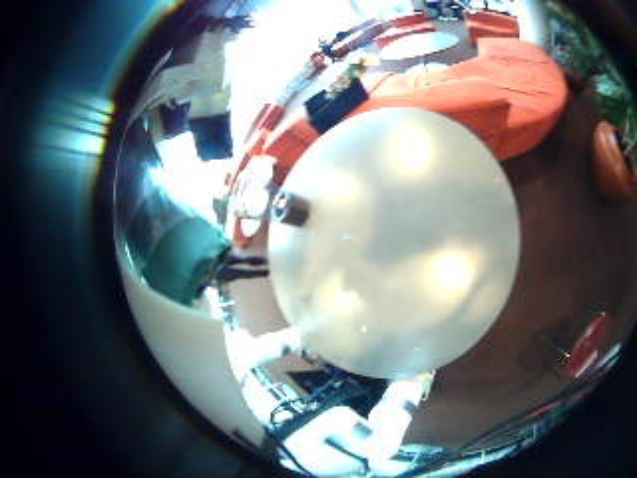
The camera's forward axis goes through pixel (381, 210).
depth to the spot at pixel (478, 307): 9.4 in.
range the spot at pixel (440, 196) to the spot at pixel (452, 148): 5.3 in.
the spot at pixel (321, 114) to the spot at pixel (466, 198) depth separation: 15.3 in.
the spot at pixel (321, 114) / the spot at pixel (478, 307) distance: 39.8 in.
